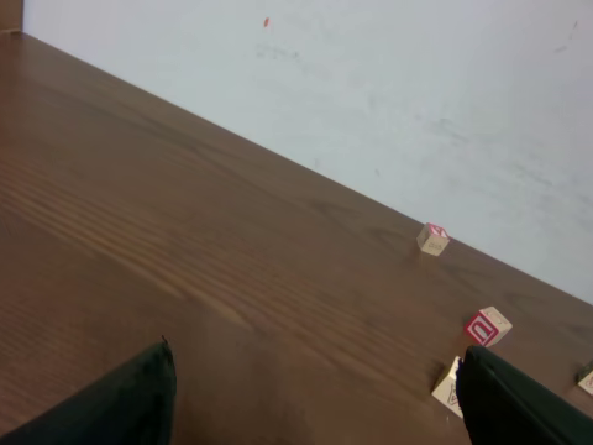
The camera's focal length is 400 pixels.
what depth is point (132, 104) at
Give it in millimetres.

The camera is separated from point (132, 104) by 574 mm.

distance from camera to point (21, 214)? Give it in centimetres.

The z-distance from the camera to point (21, 214) is 33.2 cm.

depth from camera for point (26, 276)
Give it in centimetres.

The z-distance from the camera to point (26, 276) is 28.6 cm.

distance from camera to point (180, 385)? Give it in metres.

Relative to the camera, point (180, 385) sits at a depth of 0.261 m.

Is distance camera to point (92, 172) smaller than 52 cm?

Yes.

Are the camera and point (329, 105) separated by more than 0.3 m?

Yes.

